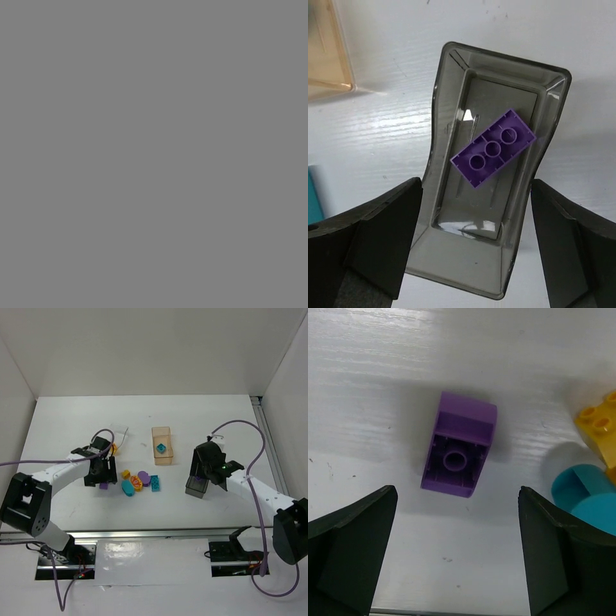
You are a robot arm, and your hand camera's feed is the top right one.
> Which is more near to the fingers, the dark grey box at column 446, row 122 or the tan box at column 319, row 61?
the dark grey box
